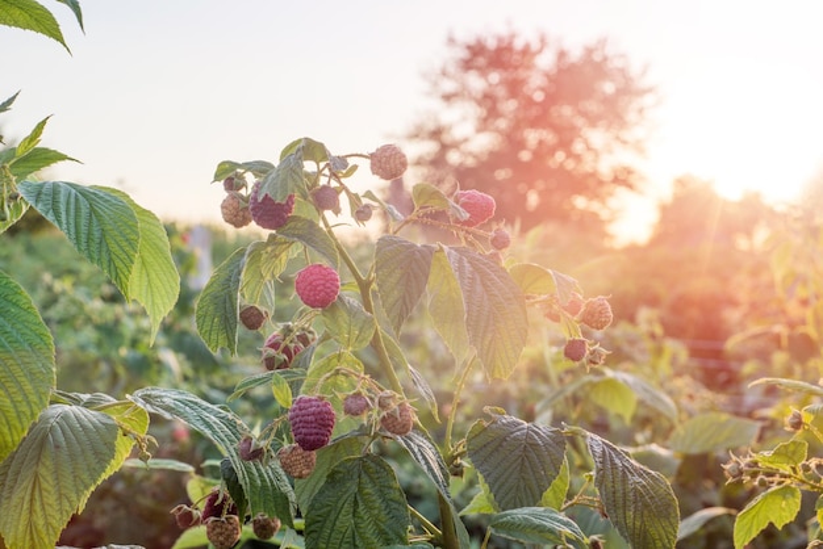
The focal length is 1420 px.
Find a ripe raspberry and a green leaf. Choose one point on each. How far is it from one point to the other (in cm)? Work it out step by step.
Ripe raspberry: pixel (312, 422), depth: about 57.8 cm
Green leaf: pixel (226, 440), depth: about 59.4 cm
Gap in the image plane: about 3.8 cm
Depth gap = 59.4 - 57.8 = 1.6 cm
Distance = sqrt(gap in the image plane^2 + depth gap^2) = sqrt(3.8^2 + 1.6^2) = 4.1 cm
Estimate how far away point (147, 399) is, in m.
0.61
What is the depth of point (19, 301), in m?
0.55
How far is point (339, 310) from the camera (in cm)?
60.9
